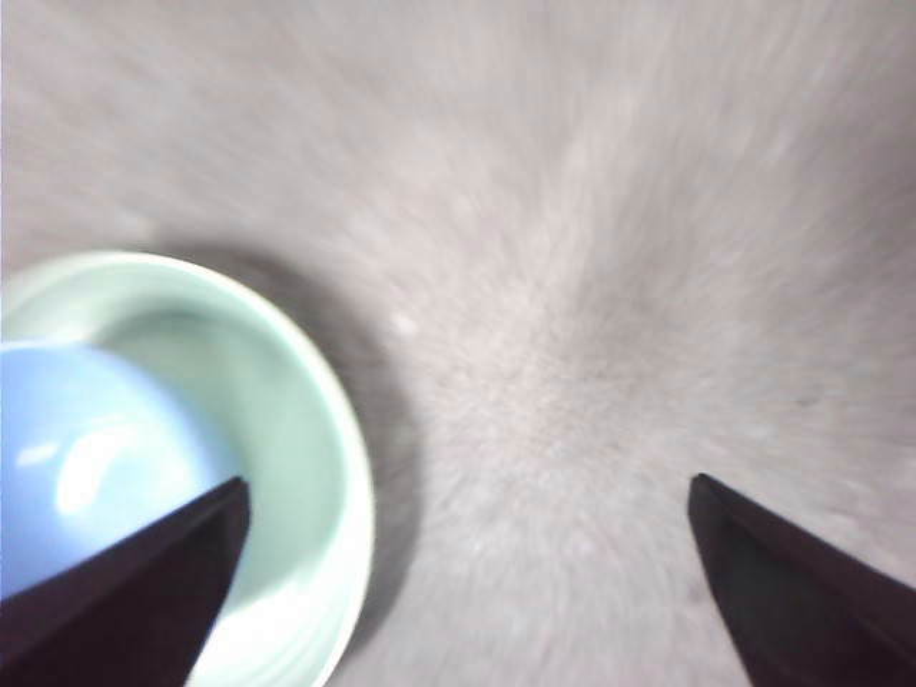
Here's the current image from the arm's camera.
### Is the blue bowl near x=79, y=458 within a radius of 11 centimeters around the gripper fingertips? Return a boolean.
False

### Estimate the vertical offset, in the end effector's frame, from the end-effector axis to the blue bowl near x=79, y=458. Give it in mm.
The up/down move of the end effector in its own frame that lines it up with the blue bowl near x=79, y=458 is 61 millimeters down.

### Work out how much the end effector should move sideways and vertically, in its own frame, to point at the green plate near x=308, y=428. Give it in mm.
Move 61 millimeters to the left and 45 millimeters down.

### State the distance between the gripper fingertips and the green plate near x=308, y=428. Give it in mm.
Close to 132 millimeters.

